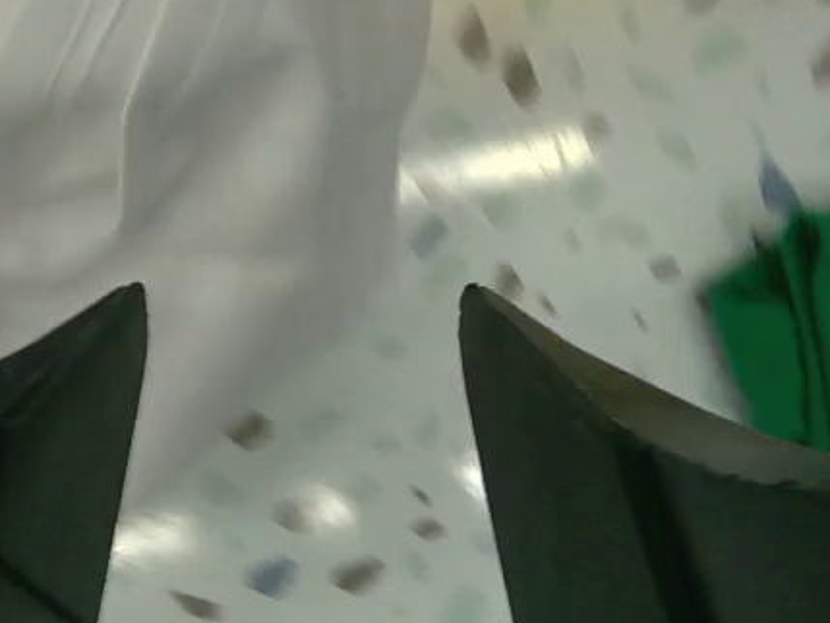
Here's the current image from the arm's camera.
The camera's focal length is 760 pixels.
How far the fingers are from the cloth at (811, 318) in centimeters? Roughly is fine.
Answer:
20 cm
